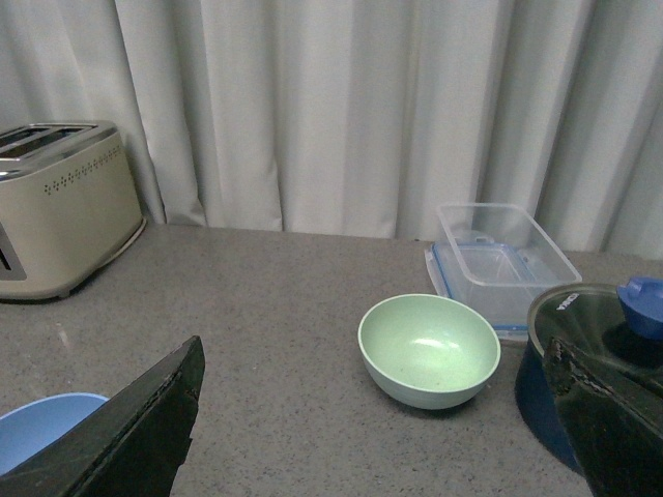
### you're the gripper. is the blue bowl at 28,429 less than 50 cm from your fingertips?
Yes.

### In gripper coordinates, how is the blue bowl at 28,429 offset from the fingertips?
Left: 24.7 cm / down: 21.1 cm / forward: 13.2 cm.

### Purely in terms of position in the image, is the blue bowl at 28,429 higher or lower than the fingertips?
Lower.

